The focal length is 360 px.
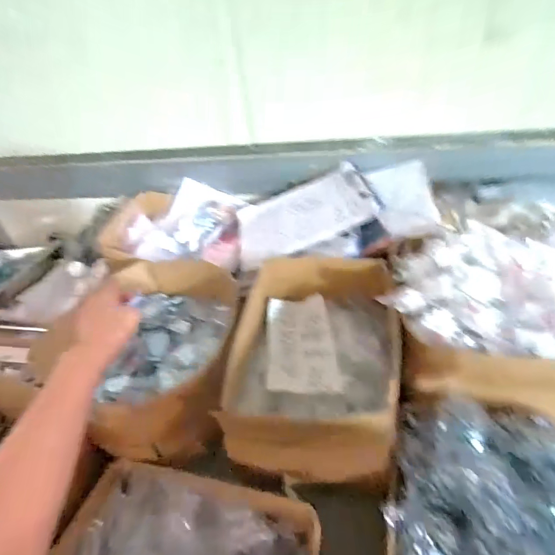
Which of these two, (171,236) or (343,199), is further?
(171,236)

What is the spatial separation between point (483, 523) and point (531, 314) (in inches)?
10.28

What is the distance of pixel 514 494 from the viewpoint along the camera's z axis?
1.406 feet

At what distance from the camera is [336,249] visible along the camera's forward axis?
696mm

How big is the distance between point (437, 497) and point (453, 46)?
0.813 meters

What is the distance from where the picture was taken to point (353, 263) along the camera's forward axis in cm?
68.3

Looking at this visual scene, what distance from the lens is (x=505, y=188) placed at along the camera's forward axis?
0.964 meters

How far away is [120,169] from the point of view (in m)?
1.151

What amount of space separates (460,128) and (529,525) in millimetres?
746

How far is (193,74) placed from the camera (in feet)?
3.571

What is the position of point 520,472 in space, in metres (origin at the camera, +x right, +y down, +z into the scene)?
(0.296, 0.238, 0.442)

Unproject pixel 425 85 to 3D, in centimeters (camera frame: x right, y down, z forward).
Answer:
(32.6, -42.2, 79.8)

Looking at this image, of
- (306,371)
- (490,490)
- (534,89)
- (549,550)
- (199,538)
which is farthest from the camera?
(534,89)

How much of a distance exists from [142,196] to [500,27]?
0.894 metres

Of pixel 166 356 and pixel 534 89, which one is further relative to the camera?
pixel 534 89

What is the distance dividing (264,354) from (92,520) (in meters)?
0.350

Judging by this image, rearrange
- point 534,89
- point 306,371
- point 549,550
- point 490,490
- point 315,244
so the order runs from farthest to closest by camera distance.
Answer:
point 534,89 → point 315,244 → point 306,371 → point 490,490 → point 549,550

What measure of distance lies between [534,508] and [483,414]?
11.2cm

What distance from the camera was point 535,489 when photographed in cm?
42.7

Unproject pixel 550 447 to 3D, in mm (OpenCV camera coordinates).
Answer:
(330, 206, 438)

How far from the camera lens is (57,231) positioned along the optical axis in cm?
116.2

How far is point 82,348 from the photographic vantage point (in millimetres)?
434
